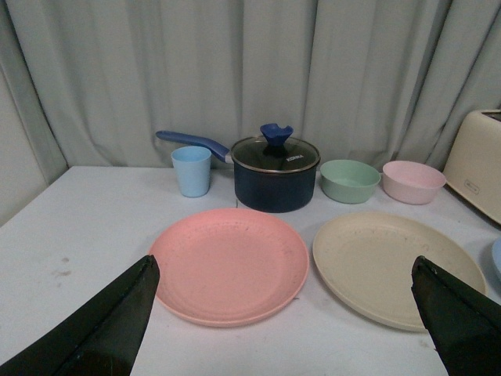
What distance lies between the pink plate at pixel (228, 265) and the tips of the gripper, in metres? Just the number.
0.367
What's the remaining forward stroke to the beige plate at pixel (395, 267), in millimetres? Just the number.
261
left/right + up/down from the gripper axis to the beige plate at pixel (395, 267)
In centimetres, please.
right 20.4, then down 25.3
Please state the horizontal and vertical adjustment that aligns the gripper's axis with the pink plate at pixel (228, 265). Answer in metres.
left 0.040, then down 0.251
